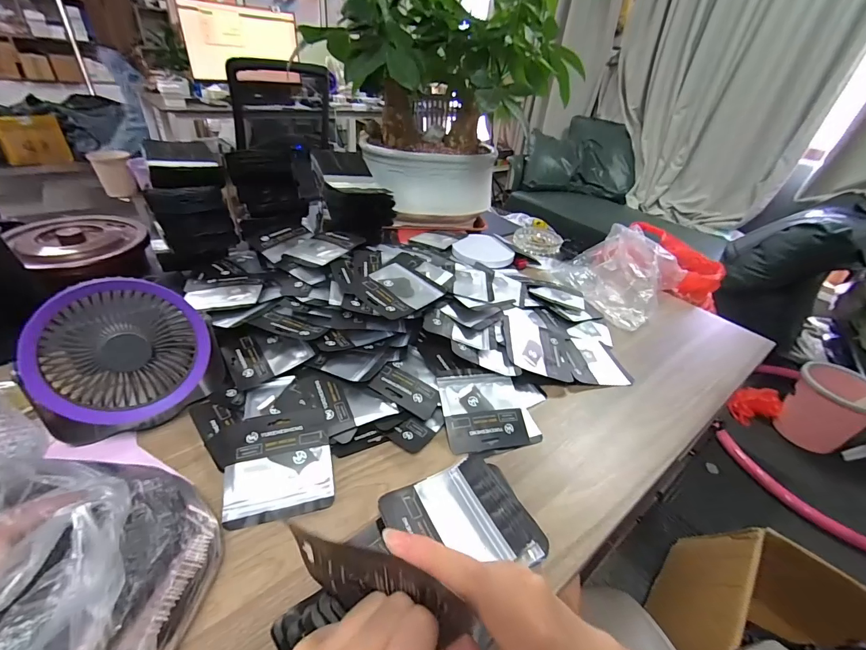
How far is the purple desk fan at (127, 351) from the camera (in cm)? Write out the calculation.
Endpoints: (13, 367), (215, 366)
Physical size ≈ 21.3 cm
Size in pixels = √((215 - 13)² + (367 - 366)²) = 202 px
Focal length ≈ 380 px
Distance from the camera = focal length × physical size / size in pixels = 380 × 21.3 / 202 = 40.1 cm
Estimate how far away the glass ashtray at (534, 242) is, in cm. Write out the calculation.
Endpoints: (512, 239), (563, 243)
Physical size ≈ 12.8 cm
Size in pixels = √((563 - 512)² + (243 - 239)²) = 51 px
Distance from the camera = focal length × physical size / size in pixels = 380 × 12.8 / 51 = 95.4 cm
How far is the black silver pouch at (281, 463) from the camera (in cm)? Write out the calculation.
Endpoints: (223, 477), (332, 461)
Physical size ≈ 11.7 cm
Size in pixels = √((332 - 223)² + (477 - 461)²) = 110 px
Distance from the camera = focal length × physical size / size in pixels = 380 × 11.7 / 110 = 40.4 cm
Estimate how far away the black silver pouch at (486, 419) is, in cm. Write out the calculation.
Endpoints: (444, 420), (521, 407)
Physical size ≈ 10.1 cm
Size in pixels = √((521 - 444)² + (420 - 407)²) = 78 px
Distance from the camera = focal length × physical size / size in pixels = 380 × 10.1 / 78 = 49.2 cm
